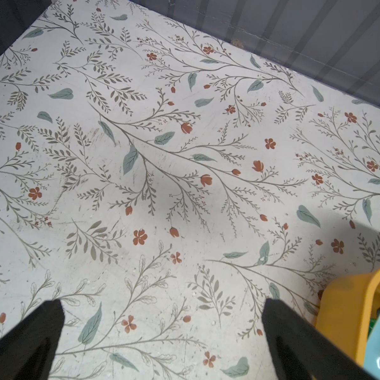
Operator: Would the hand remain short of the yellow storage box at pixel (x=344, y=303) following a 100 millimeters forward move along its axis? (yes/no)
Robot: No
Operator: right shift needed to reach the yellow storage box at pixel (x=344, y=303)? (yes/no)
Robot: Yes
